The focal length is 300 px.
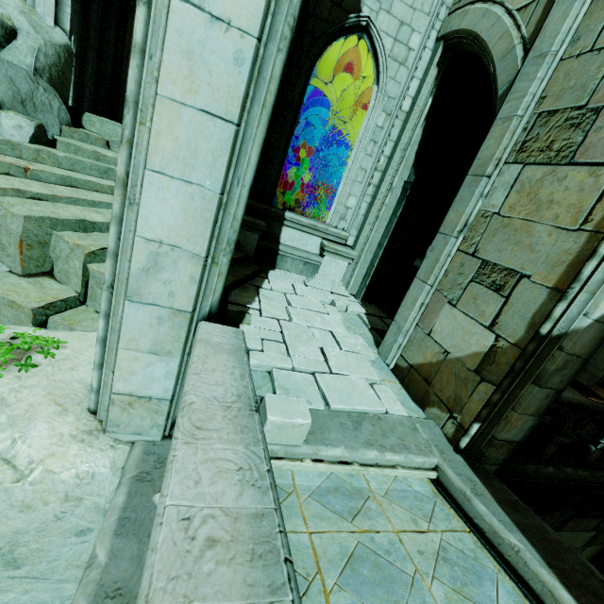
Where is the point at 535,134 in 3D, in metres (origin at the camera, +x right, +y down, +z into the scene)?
(3.12, -2.24, 4.04)

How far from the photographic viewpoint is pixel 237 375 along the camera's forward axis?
1776 millimetres

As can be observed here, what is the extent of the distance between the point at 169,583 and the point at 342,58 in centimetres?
1809

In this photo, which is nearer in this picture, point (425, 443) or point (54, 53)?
point (425, 443)

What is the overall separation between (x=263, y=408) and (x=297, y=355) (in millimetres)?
1662

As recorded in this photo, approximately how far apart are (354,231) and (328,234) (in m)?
0.81

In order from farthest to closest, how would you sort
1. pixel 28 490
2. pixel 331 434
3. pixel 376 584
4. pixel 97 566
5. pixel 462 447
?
pixel 462 447 → pixel 331 434 → pixel 376 584 → pixel 28 490 → pixel 97 566

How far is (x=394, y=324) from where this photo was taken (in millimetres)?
5793

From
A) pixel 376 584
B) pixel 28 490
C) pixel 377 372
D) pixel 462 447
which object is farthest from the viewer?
pixel 377 372

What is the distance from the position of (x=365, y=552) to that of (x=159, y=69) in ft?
12.5

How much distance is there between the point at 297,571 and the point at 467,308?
149 inches

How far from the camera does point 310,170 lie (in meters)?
14.9

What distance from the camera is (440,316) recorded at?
4867mm

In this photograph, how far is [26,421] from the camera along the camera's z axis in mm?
2334

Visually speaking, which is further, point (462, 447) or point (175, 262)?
point (462, 447)

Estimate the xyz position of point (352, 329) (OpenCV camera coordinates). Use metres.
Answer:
(1.12, 0.62, 6.72)

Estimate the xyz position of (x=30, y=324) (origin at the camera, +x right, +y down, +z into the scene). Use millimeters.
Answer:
(-3427, 280, 3814)

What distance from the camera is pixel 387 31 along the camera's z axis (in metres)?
6.84

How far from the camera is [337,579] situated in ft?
7.56

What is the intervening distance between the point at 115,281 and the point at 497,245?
4.57 metres

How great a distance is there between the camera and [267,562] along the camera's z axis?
0.79 metres

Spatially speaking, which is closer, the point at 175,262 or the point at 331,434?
the point at 175,262

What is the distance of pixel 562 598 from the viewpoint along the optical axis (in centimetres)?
238
